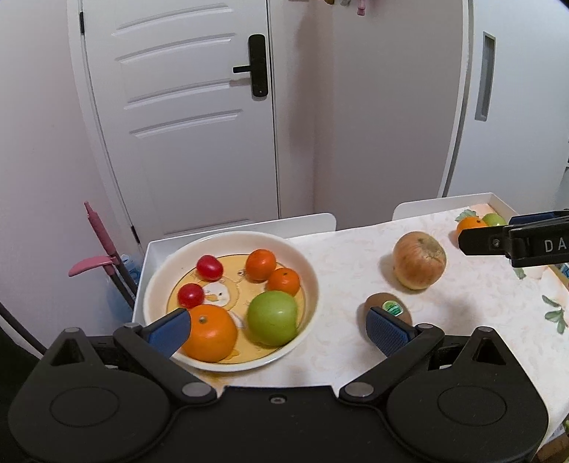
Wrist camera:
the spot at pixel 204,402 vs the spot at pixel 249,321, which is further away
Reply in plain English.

Comparing how far the spot at pixel 204,402 and the spot at pixel 249,321 are from the camera, the farther is the spot at pixel 249,321.

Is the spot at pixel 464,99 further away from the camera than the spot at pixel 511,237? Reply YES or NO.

YES

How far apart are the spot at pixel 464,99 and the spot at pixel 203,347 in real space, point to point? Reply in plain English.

The estimated distance from the spot at pixel 203,347 to the spot at pixel 464,99 is 23.5 in.

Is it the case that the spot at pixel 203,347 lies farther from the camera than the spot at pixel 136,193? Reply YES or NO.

NO

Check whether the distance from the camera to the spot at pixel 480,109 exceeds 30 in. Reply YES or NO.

NO

